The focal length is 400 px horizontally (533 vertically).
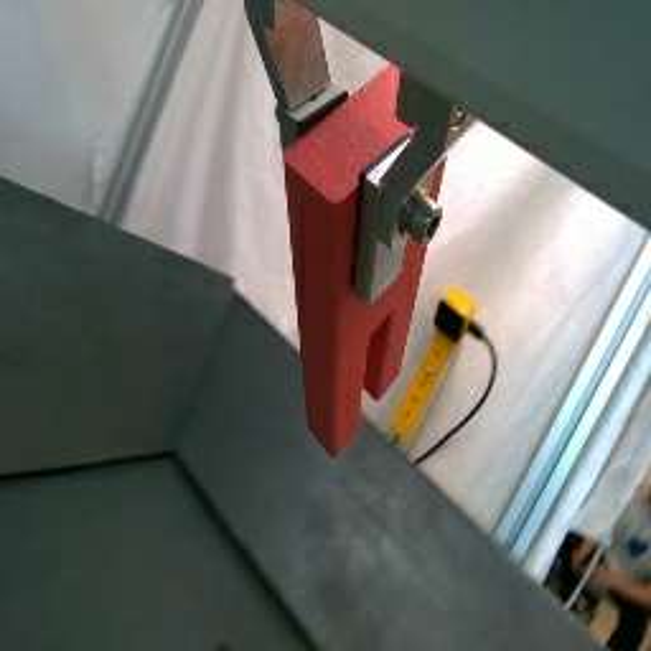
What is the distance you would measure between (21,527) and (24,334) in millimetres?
129

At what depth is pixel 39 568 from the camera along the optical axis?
0.31m

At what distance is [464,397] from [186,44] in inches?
32.42

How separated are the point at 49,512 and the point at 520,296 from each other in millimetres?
588

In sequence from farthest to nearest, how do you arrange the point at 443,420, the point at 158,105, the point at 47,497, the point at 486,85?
the point at 158,105
the point at 443,420
the point at 47,497
the point at 486,85

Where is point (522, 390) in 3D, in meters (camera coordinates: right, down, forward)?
(0.284, 0.065, 0.549)

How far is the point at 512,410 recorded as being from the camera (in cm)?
55.2

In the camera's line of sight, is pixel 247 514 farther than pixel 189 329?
No

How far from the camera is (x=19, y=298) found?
36.7 centimetres

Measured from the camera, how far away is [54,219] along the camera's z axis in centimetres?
40.7

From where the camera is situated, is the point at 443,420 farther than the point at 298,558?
Yes

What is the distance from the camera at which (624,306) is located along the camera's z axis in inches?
19.51

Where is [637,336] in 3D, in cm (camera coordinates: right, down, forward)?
(38.8, 0.8, 47.9)

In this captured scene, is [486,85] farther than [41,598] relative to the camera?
No

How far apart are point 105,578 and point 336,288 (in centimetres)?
32.5

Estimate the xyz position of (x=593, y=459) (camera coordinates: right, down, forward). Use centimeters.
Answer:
(33.5, 11.9, 47.9)

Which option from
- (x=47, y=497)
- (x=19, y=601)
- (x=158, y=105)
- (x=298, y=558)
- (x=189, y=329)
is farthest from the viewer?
(x=158, y=105)

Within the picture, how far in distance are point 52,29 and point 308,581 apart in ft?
2.99

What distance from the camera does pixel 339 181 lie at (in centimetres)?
10.7

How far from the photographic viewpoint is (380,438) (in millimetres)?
528

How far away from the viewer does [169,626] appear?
13.12 inches

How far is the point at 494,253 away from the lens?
0.58 metres

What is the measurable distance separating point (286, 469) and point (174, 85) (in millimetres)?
745
